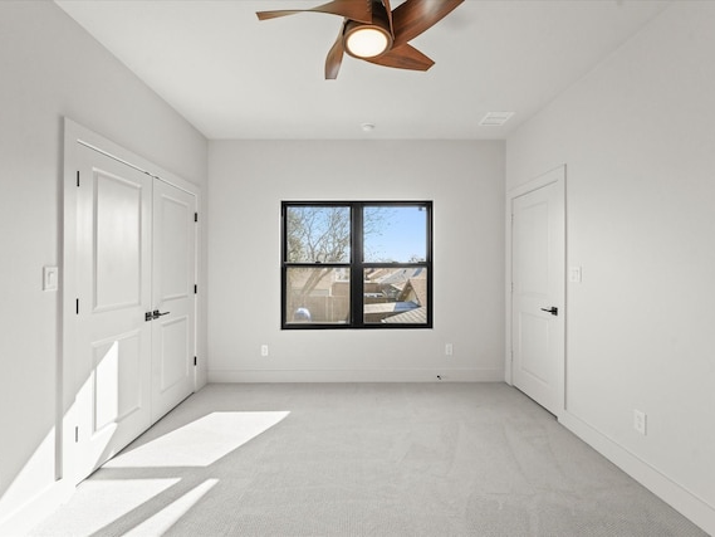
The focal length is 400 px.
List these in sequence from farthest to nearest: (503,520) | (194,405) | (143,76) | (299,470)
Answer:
(194,405) → (143,76) → (299,470) → (503,520)

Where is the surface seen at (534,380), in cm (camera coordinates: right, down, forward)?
(171, 108, 385)

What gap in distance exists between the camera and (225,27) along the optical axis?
94.7 inches

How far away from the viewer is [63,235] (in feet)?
7.26

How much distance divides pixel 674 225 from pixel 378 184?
2846mm

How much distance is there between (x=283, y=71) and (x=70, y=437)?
108 inches

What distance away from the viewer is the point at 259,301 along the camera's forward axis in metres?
4.48

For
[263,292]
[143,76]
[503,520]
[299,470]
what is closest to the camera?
[503,520]

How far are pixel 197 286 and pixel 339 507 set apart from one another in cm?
279

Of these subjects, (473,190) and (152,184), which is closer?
(152,184)

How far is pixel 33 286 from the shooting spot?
2.02 m

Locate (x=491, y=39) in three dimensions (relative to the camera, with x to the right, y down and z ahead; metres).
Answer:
(0.86, -1.47, 2.55)

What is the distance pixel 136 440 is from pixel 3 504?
3.85 feet

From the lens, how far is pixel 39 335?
6.80 feet

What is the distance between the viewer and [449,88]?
10.6ft

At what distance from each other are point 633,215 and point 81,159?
11.3ft

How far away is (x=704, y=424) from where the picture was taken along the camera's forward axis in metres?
2.03

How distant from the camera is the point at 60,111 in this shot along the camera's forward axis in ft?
7.36

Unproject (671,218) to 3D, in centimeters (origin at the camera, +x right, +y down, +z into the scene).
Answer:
(176, -28, 224)

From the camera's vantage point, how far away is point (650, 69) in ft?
7.83

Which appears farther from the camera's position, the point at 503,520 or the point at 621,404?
the point at 621,404

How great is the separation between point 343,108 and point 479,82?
3.91ft
